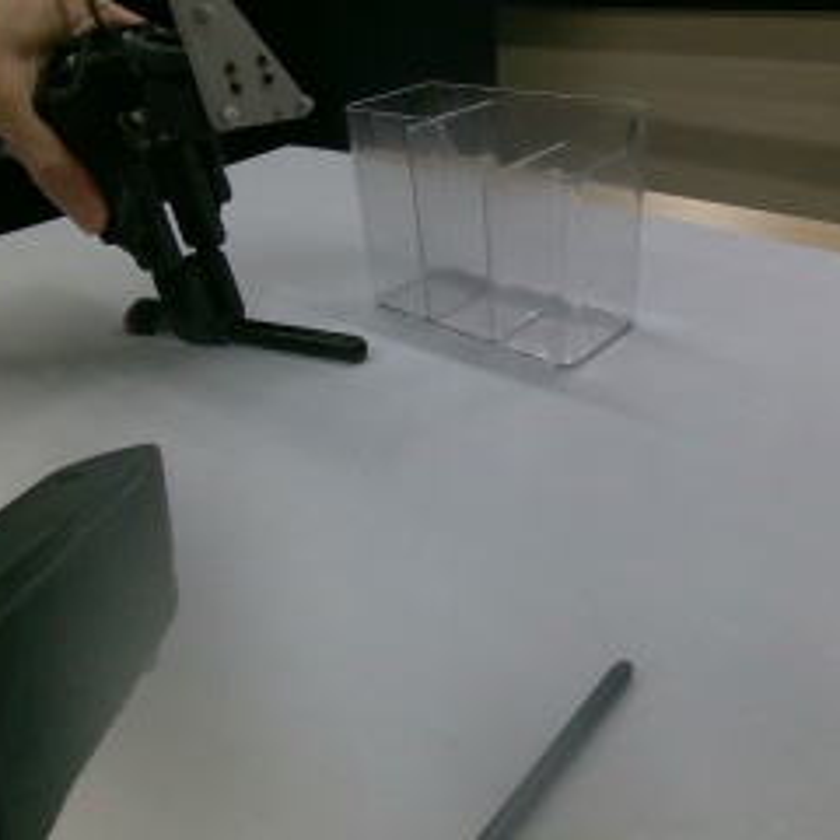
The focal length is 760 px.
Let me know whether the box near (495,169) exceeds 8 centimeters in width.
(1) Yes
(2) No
(1) Yes

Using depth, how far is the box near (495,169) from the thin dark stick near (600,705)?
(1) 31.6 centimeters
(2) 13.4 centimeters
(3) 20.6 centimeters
(3) 20.6 centimeters

